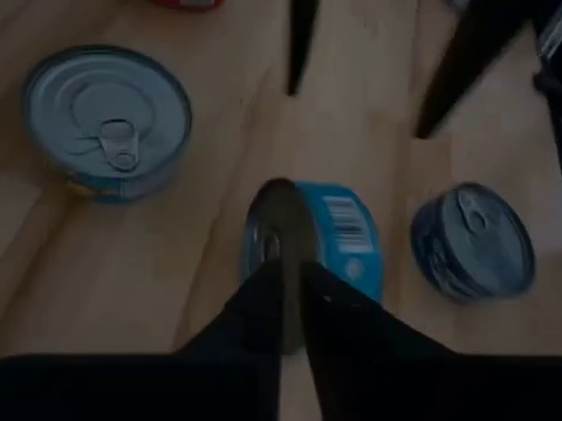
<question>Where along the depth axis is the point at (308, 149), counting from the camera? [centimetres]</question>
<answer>28.1 cm</answer>
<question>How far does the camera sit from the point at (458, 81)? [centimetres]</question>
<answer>12.7 cm</answer>
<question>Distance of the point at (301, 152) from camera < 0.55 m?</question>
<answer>yes</answer>
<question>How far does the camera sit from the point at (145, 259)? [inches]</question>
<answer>7.9 in</answer>
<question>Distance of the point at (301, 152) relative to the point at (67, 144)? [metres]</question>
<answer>0.155 m</answer>
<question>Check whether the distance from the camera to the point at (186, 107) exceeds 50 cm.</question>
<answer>no</answer>
